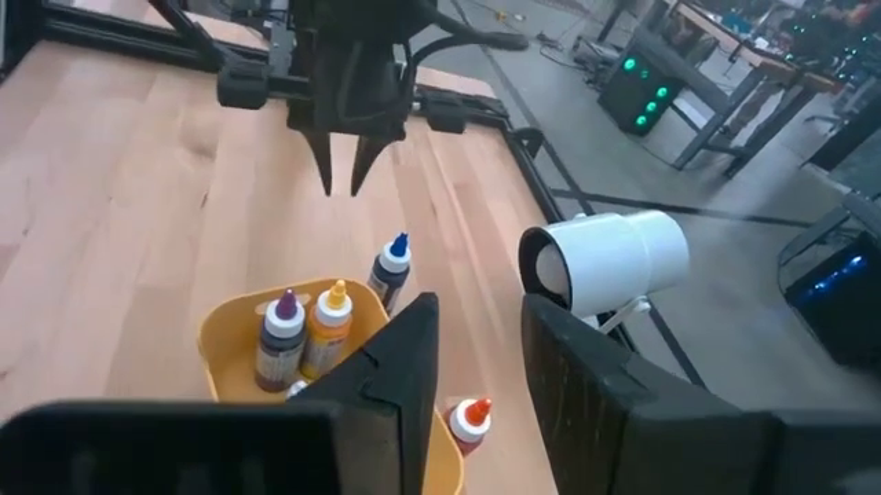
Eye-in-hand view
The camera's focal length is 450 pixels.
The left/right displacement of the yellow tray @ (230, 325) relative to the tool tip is 17.4 cm to the left.
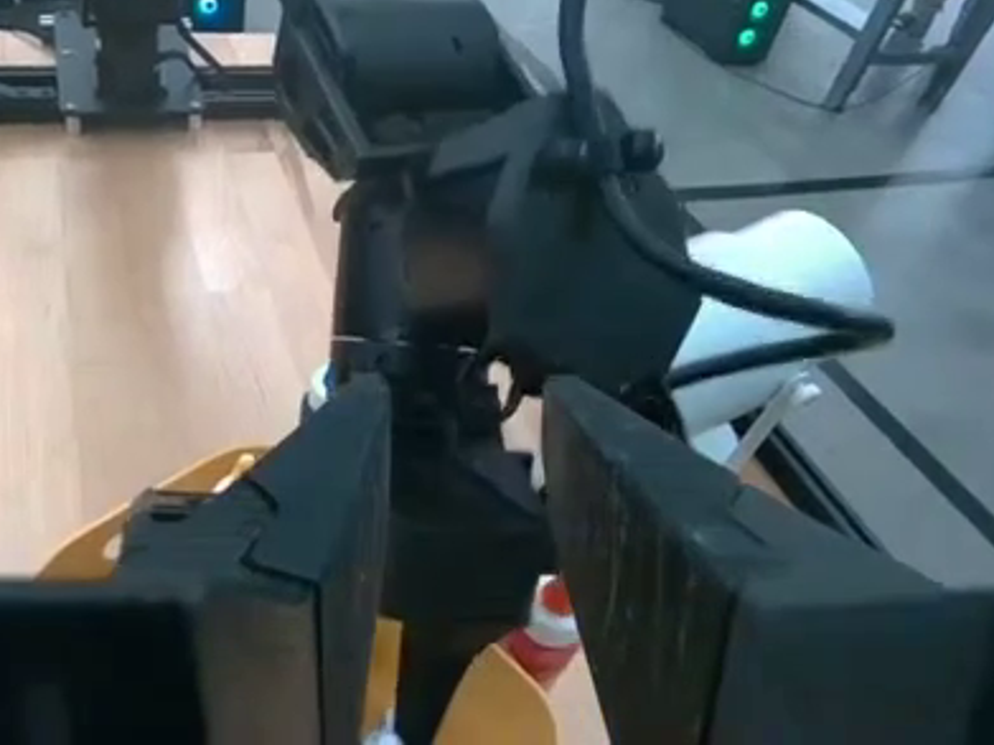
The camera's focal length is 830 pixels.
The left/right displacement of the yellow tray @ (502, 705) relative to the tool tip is 3.2 cm to the right.
